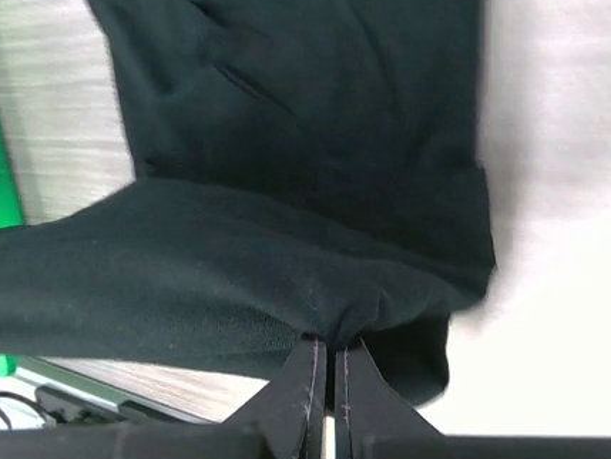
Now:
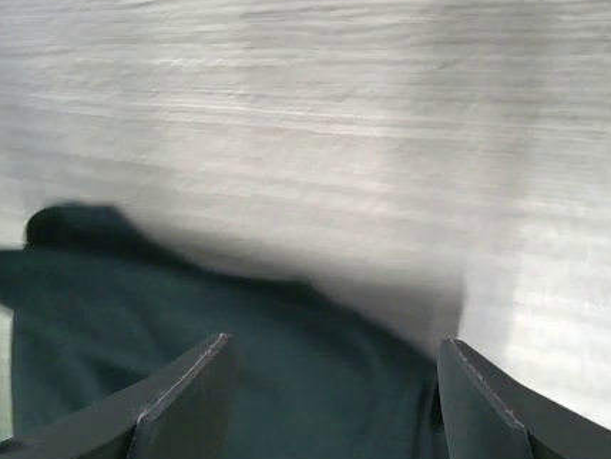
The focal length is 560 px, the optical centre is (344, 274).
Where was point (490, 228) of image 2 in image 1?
out of view
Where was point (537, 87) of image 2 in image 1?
out of view
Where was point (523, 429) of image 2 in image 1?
on the gripper
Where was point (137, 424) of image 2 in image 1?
on the gripper
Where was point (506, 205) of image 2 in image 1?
out of view
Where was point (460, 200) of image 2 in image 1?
out of view
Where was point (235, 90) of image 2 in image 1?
out of view
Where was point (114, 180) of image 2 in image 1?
out of view
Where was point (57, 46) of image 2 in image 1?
out of view
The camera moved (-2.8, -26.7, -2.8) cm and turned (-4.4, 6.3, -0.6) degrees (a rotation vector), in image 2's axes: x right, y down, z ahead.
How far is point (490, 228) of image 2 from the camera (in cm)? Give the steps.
Same point in image 1: out of view, so can't triangulate
Depth ~ 23.2 cm
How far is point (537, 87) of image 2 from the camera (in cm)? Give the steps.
Same point in image 1: out of view, so can't triangulate
Depth ~ 20.4 cm
